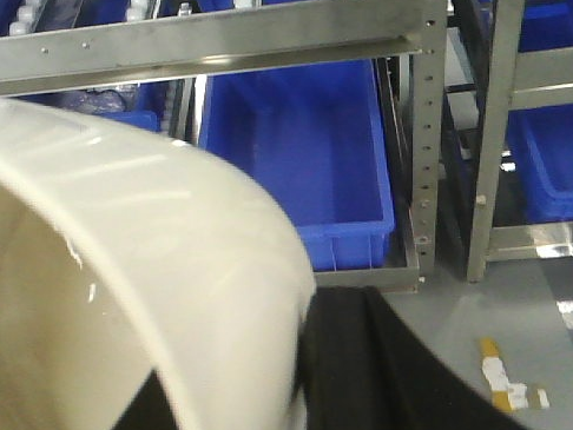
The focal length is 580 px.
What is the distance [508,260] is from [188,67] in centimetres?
86.0

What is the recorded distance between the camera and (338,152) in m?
1.222

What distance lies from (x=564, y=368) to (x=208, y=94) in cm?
85.7

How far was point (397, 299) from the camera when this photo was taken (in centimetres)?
124.7

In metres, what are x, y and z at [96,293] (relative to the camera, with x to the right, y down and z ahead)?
(-0.054, 0.022, 0.169)

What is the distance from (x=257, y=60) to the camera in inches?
28.42

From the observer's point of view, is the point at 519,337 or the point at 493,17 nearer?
the point at 493,17

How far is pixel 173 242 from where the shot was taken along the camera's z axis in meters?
0.090

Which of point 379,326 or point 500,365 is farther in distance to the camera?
point 500,365

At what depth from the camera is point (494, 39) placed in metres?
0.752

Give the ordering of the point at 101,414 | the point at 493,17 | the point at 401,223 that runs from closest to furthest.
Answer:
the point at 101,414
the point at 493,17
the point at 401,223

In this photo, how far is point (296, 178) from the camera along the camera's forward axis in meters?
1.197

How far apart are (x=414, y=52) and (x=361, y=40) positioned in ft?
0.228

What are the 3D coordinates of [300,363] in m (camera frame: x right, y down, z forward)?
(0.002, 0.026, 0.103)

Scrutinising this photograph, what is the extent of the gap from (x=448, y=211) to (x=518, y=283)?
22.9cm

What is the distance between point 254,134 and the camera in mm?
1296

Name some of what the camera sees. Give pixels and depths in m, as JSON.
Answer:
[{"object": "white bin", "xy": [83, 297], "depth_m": 0.169}, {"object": "small yellow-white scrap", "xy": [498, 378], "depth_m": 1.125}]

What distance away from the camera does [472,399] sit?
79 mm
